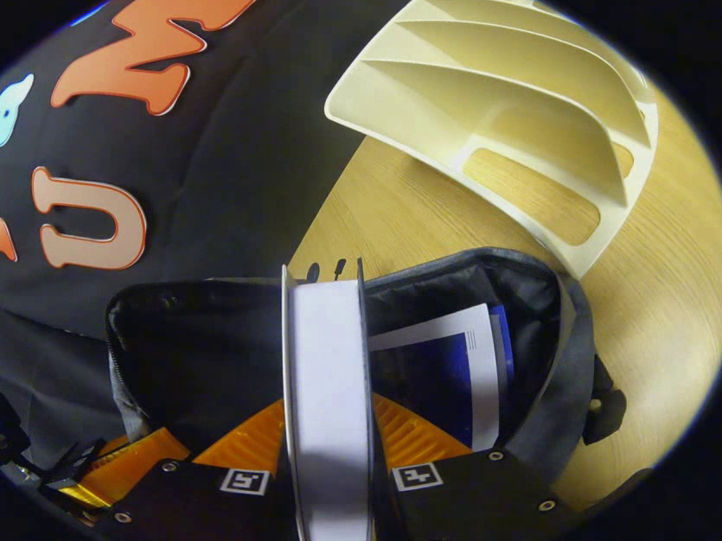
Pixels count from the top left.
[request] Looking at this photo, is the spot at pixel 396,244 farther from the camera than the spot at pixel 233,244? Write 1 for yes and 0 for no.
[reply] 0
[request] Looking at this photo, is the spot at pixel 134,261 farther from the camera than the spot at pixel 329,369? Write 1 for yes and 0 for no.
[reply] 1
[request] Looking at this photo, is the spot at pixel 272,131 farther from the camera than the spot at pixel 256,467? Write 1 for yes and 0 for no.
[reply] 1
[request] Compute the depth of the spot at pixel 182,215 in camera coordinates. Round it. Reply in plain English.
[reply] That's 49 cm.
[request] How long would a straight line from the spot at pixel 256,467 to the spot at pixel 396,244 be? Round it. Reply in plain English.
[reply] About 36 cm, straight-line.
